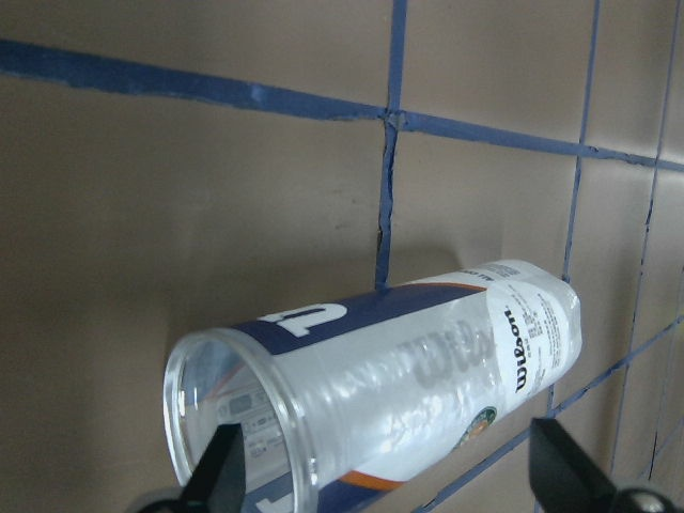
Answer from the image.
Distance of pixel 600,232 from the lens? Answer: Approx. 47.1cm
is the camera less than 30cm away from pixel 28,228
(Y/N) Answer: Y
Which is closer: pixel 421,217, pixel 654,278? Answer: Pixel 421,217
